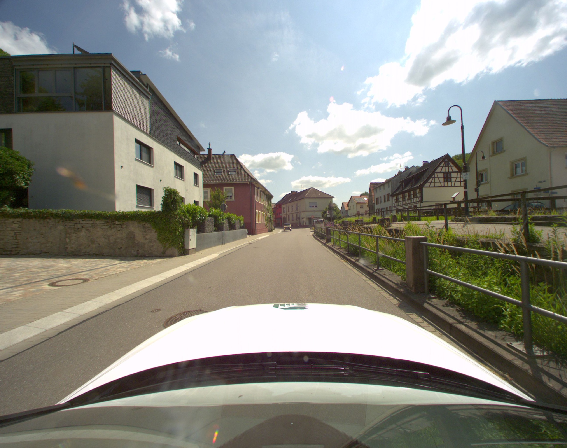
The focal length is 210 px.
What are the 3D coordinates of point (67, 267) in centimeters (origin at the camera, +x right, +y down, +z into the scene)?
(-718, 144, 692)

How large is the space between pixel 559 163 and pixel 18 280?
1262 inches

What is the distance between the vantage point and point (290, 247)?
1307 centimetres

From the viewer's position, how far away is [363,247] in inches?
319

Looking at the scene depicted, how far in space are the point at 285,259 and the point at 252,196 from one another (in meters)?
21.5

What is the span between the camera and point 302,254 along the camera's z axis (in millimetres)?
10327

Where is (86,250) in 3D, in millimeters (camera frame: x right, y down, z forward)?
(-8575, 1179, 9039)

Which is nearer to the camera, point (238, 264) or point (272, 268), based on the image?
point (272, 268)

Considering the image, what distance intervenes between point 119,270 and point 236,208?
2236cm

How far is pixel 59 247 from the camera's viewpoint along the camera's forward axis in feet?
28.8

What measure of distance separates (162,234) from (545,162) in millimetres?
28667

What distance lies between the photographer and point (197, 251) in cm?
1178

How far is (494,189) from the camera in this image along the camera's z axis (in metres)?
22.1

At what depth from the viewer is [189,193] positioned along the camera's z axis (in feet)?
67.2

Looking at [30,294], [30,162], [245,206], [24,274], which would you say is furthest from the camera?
[245,206]

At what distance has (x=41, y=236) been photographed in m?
8.65

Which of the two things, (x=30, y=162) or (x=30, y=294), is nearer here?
(x=30, y=294)

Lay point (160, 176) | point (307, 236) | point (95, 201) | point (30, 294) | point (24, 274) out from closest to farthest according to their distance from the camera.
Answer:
point (30, 294)
point (24, 274)
point (95, 201)
point (160, 176)
point (307, 236)

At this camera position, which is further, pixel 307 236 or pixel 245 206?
pixel 245 206

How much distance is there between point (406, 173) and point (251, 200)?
121 ft

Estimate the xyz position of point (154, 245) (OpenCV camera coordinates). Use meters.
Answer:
(-6.08, 1.03, 9.74)

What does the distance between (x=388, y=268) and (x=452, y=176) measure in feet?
129

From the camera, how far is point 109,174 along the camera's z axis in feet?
37.2
